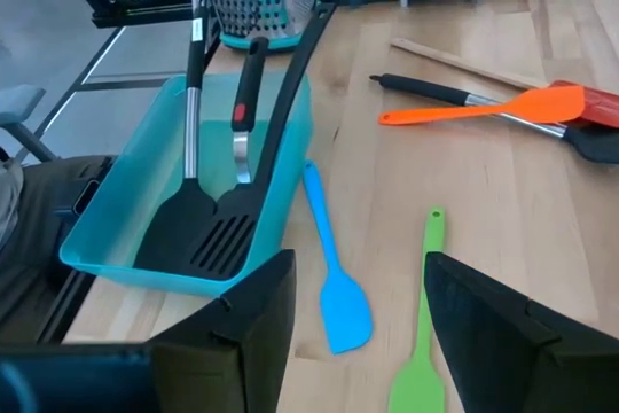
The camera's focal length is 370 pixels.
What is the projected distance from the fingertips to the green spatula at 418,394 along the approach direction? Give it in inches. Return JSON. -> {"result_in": 4.4}
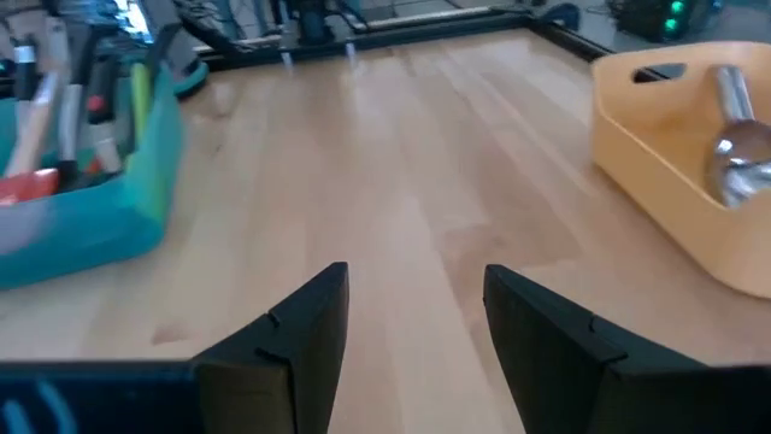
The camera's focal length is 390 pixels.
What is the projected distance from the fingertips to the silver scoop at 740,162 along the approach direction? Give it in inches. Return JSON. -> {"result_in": 6.1}
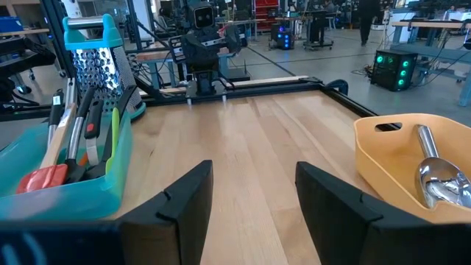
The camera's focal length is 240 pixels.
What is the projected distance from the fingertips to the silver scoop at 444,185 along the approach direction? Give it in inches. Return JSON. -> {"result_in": 5.9}
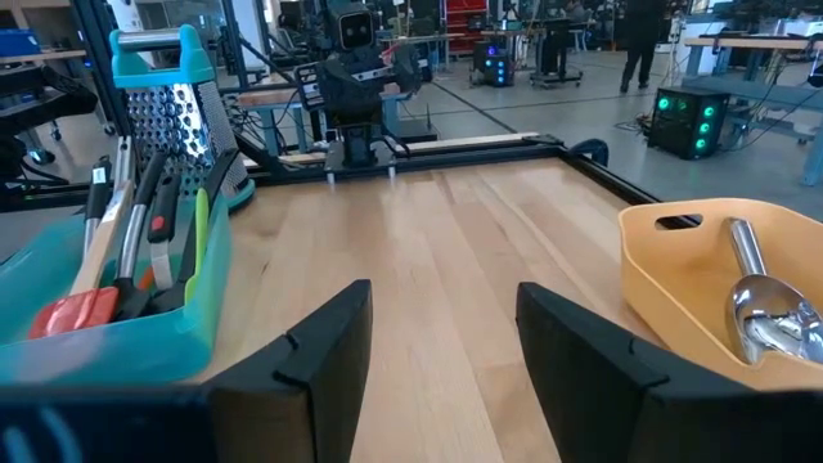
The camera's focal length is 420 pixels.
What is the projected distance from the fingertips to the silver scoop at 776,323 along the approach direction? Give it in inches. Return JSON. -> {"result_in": 5.9}
